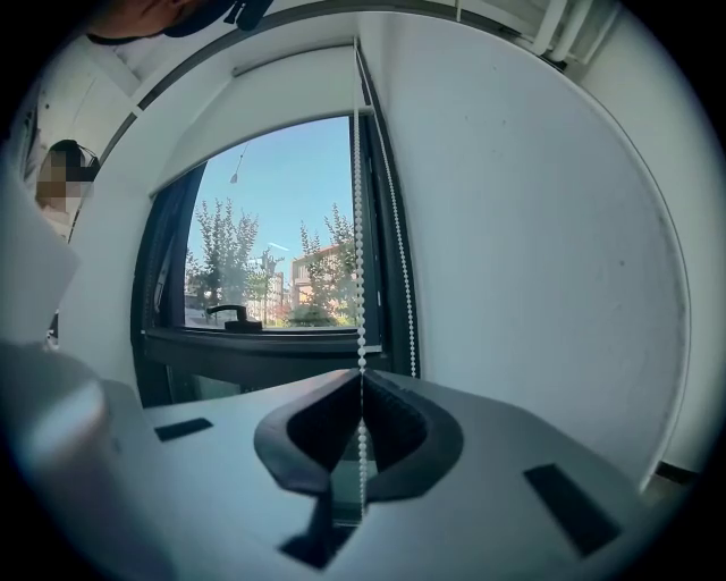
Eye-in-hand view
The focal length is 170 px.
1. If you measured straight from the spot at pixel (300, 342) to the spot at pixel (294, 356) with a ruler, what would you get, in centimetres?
3.1
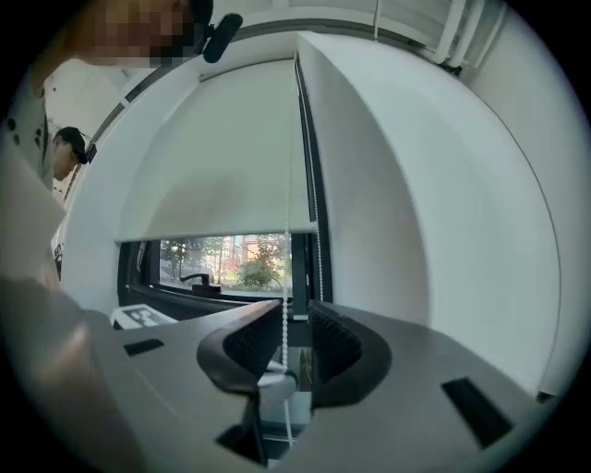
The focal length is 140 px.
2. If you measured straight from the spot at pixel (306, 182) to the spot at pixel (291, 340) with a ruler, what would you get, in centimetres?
36.2
